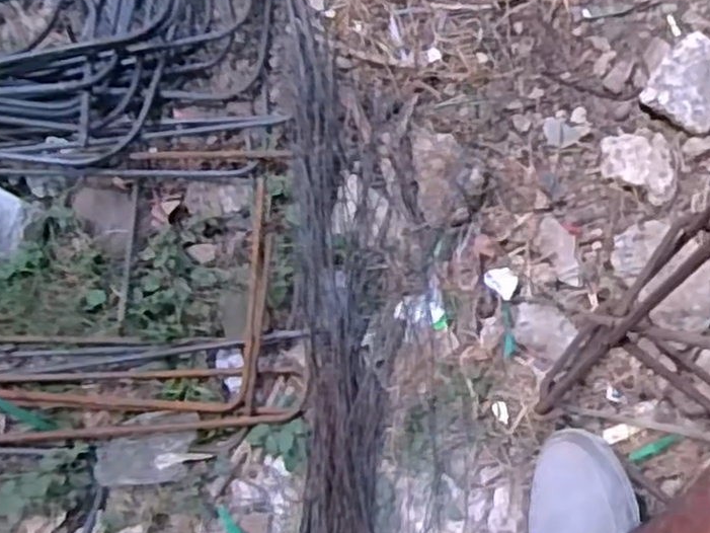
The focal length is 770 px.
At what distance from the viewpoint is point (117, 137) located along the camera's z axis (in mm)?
891

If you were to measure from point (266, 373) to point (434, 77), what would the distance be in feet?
1.326

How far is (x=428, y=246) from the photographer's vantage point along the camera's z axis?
86.4 cm

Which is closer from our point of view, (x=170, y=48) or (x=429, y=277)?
(x=429, y=277)

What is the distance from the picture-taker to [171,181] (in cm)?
89.8

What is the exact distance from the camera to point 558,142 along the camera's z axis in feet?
2.925

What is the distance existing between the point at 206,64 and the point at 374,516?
0.558 meters

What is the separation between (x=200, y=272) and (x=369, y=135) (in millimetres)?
250

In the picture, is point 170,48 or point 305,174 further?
point 170,48

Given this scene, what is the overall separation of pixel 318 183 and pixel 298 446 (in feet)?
0.907

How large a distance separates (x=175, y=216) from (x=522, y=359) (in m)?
0.416

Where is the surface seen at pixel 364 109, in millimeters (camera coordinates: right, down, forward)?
(11, -187, 909)

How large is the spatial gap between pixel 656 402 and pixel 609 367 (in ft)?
0.197

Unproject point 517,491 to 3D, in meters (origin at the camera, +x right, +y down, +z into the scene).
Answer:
(0.164, 0.226, 0.786)

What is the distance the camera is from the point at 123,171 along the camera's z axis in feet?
2.944

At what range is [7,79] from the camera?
36.51 inches

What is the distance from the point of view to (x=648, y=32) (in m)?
0.921

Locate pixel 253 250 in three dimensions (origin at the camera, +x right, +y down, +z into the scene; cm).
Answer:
(-10.9, -1.8, 84.0)

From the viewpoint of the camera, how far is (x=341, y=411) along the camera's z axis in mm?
796

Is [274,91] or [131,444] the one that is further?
[274,91]

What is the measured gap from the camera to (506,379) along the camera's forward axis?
2.674 feet
